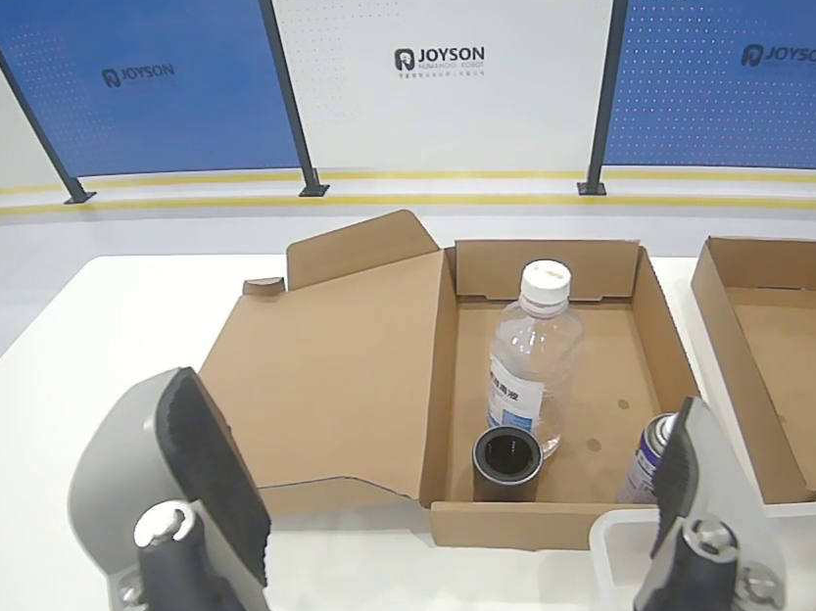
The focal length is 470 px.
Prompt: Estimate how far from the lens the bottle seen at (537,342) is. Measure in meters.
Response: 0.311 m

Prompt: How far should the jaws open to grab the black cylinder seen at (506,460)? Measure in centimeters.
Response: 4.8 cm

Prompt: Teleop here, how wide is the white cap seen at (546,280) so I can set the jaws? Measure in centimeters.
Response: 3.0 cm

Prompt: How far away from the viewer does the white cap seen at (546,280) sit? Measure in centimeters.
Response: 28.7 cm

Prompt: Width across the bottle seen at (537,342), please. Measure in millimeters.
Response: 58 mm

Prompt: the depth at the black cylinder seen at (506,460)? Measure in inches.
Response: 13.8 in

